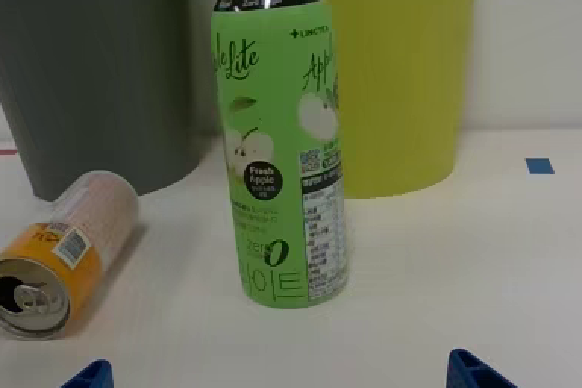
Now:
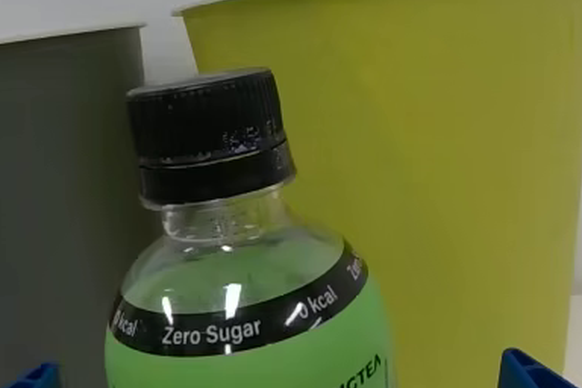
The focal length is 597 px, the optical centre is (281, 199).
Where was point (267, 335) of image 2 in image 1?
[284, 3]
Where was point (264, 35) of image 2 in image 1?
out of view
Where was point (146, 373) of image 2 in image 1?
[235, 19]
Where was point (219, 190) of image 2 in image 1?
out of view
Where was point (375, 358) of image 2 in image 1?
[326, 26]
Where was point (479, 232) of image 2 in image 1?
[398, 40]
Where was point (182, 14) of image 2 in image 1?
out of view
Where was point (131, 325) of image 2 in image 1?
[227, 3]
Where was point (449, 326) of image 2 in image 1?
[377, 100]
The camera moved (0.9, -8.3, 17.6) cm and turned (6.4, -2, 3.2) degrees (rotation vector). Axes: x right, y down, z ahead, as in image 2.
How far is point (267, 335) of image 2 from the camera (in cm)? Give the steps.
Match in image 1: (284, 3)
Lens distortion: small
Corrected for the turn = (284, 3) rotated by (-6.4, 2, -3.2) degrees = (296, 74)
Disparity in y = 74 - 335 = -261 px
Pixels from centre = 74 - 199 = -125 px
Depth = (focal length * move down - pixels from centre * move ahead) / disparity = (597 * (-8.3) - (-125) * 17.6) / (-261) = (-4955.1 - (-2200)) / (-261) = -2755.1 / (-261) = 10.6 cm
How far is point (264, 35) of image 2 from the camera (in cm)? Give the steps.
Match in image 1: out of view, so can't triangulate
Depth by eye ~ 22.4 cm
